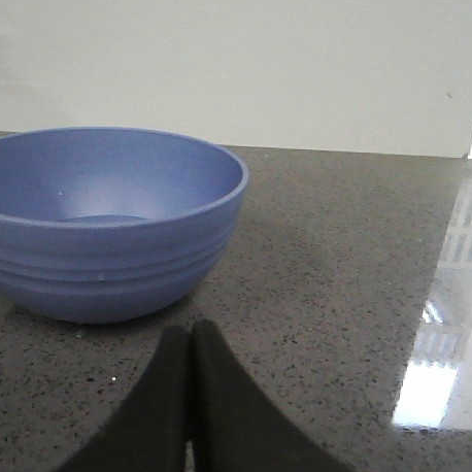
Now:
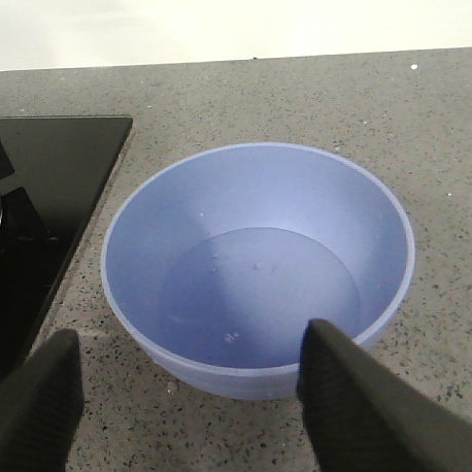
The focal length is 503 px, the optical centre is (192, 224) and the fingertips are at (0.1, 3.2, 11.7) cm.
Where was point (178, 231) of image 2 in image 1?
[33, 202]
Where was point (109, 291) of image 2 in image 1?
out of view
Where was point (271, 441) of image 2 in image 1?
[100, 376]
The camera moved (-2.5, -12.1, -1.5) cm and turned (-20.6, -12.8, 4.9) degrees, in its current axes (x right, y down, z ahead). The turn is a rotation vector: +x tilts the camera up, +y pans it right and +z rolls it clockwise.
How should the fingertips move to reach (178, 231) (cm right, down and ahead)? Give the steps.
In image 1: (33, 202)
Lens distortion: small
Without the rotation = (33, 202) rotated by (20.6, 12.8, -4.9) degrees = (134, 24)
Parallax in y = 24 - 231 = -207 px
Pixels from centre = 24 - 224 = -200 px
Depth = (focal length * move down - pixels from centre * move ahead) / parallax = (503 * (-12.1) - (-200) * (-1.5)) / (-207) = (-6086.3 - 300) / (-207) = -6386.3 / (-207) = 30.9 cm
Right of the camera = (x - centre x) * depth / focal length = (178 - 192) * 30.9 / 503 = -0.9 cm
Down from the camera = (y - centre y) * depth / focal length = (231 - 224) * 30.9 / 503 = 0.4 cm
From the fingertips = (right, down, depth) - fingertips = (-0.9, 0.4, 30.9) - (0.1, 3.2, 11.7) = (-1.0, -2.8, 19.2) cm
Would the fingertips close on that exact spot? no
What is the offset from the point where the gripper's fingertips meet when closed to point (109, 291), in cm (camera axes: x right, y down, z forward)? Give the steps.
In image 1: out of view, so can't triangulate
Depth by eye ~ 23.4 cm
Right of the camera = (x - centre x) * depth / focal length = (109 - 192) * 23.4 / 503 = -3.9 cm
Down from the camera = (y - centre y) * depth / focal length = (291 - 224) * 23.4 / 503 = 3.1 cm
From the fingertips = (right, down, depth) - fingertips = (-3.9, 3.1, 23.4) - (0.1, 3.2, 11.7) = (-4.0, -0.1, 11.7) cm
Would the fingertips close on that exact spot? no
